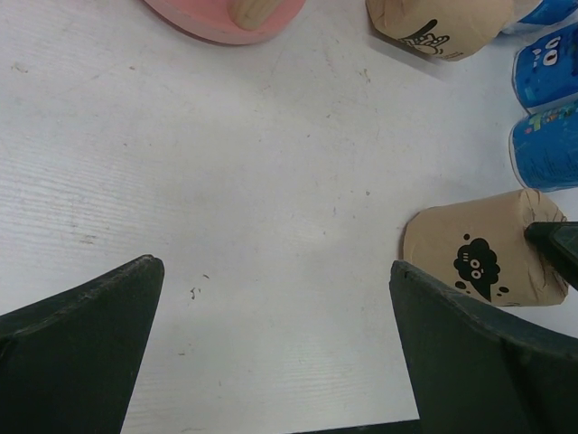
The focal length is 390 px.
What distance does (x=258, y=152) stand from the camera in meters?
0.339

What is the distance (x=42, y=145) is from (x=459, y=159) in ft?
1.432

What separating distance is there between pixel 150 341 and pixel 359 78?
321mm

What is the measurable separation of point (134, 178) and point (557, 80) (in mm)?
553

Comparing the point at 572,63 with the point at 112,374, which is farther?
the point at 572,63

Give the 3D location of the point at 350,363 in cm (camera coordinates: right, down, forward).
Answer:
(5.8, 13.7, 36.2)

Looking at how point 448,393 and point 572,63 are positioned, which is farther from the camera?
point 572,63

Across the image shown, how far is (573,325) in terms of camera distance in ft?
1.904

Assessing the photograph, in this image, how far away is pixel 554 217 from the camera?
35.0 cm

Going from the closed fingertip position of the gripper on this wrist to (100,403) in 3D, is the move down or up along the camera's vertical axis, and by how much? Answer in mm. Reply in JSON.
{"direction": "down", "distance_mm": 31}

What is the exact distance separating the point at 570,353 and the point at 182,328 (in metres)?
0.264

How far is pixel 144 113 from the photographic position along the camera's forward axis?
29.2 cm

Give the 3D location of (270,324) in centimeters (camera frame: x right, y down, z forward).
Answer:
(-1.5, 8.9, 32.5)

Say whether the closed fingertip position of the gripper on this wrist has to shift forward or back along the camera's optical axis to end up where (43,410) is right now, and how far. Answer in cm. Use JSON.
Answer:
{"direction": "back", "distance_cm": 7.1}

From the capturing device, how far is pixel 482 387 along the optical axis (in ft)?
0.255

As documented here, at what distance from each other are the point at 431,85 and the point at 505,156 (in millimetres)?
162

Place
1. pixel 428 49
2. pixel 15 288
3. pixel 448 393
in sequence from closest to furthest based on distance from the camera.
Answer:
pixel 448 393 < pixel 15 288 < pixel 428 49

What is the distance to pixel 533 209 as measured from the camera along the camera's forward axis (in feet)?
1.098

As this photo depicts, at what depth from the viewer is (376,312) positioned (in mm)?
385

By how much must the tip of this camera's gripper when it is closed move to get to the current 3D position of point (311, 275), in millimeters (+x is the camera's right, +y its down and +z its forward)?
(25, 34, 202)

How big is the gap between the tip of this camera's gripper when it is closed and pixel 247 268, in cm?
17.5

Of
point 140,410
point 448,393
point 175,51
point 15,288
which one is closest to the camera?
point 448,393

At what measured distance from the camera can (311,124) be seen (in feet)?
1.218

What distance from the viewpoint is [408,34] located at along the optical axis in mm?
403

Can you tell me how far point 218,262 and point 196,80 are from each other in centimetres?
14.8

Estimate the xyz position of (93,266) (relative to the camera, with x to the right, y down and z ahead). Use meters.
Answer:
(-0.133, 0.033, 0.263)

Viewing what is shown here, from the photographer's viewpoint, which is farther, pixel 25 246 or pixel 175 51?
pixel 175 51
